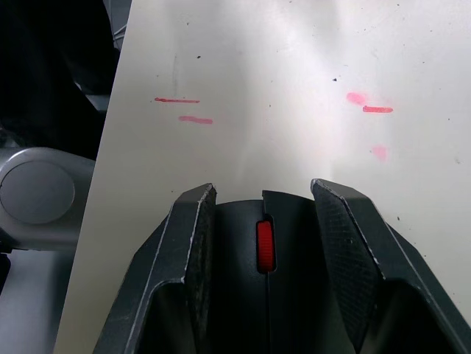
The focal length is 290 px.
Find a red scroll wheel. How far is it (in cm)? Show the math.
Position in the image: (265, 245)
Edge pixels: (264, 220), (266, 273)
Size in the image = sqrt((266 - 264)^2 + (273 - 220)^2) = 53 px
Actual size ≈ 1.6 cm
Distance = focal length * actual size / size in the image = 290 * 1.6 / 53 = 8.8 cm
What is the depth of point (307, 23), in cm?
14.8
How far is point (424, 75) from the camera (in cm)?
13.7
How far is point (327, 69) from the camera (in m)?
0.138
